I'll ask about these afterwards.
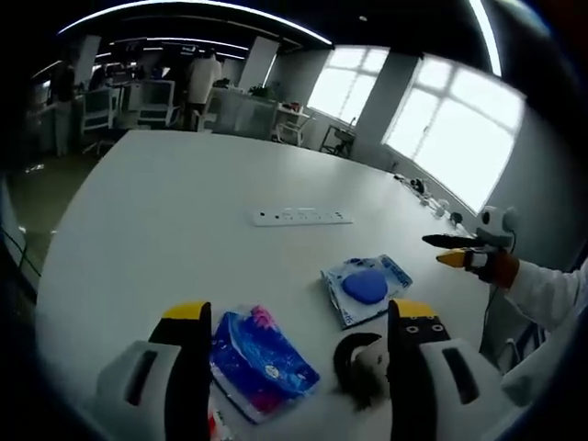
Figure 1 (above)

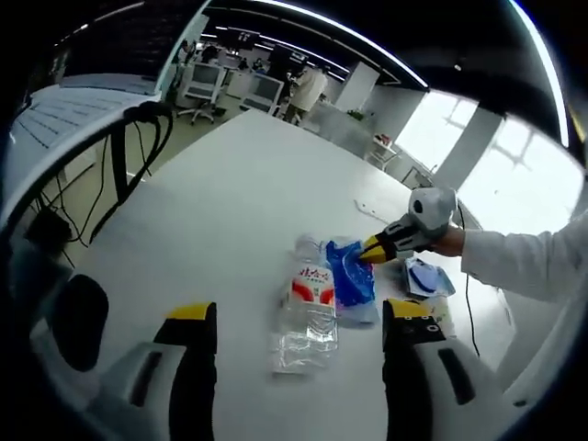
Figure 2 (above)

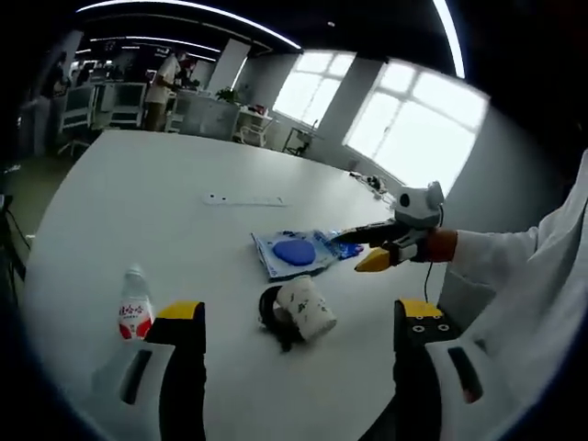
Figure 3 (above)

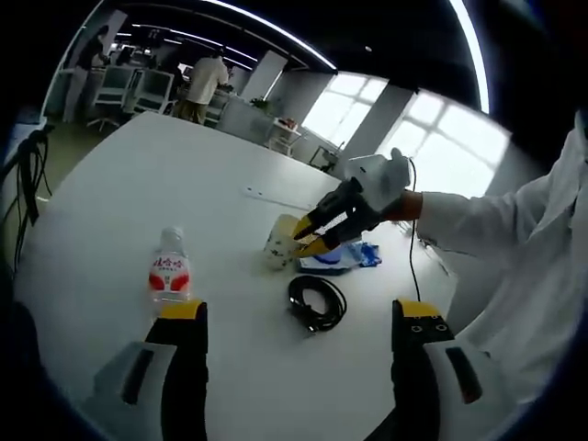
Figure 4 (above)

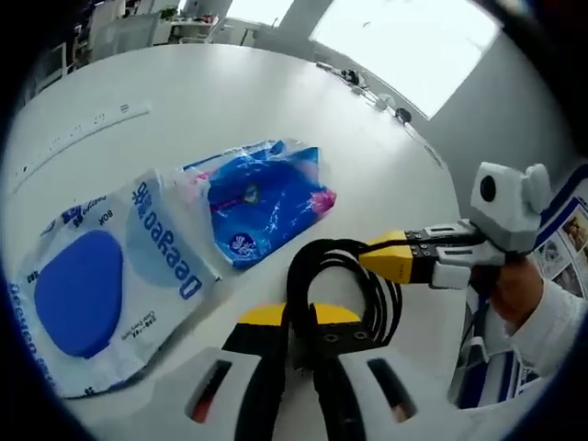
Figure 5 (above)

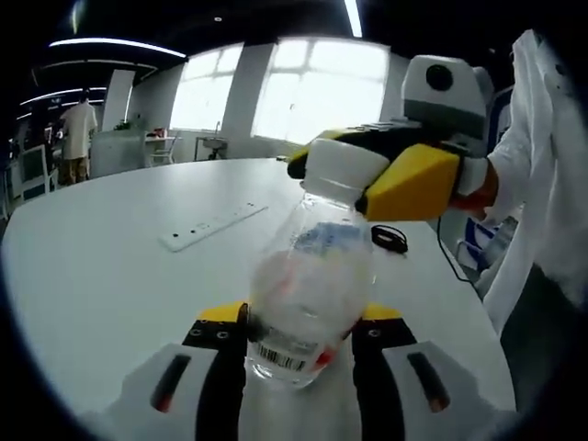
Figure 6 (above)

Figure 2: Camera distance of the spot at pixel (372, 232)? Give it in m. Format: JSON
{"answer_m": 0.439}
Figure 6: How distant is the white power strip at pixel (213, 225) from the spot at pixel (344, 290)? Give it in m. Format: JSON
{"answer_m": 0.320}
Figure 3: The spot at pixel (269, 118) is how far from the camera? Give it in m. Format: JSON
{"answer_m": 3.164}
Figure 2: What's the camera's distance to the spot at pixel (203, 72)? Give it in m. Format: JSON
{"answer_m": 1.742}
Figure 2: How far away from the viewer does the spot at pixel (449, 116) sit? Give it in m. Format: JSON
{"answer_m": 2.541}
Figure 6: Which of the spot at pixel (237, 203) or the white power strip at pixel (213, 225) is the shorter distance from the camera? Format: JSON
{"answer": "white power strip at pixel (213, 225)"}
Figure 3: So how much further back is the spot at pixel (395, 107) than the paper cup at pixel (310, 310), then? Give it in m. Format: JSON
{"answer_m": 1.948}
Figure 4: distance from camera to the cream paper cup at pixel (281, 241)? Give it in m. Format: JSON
{"answer_m": 0.300}
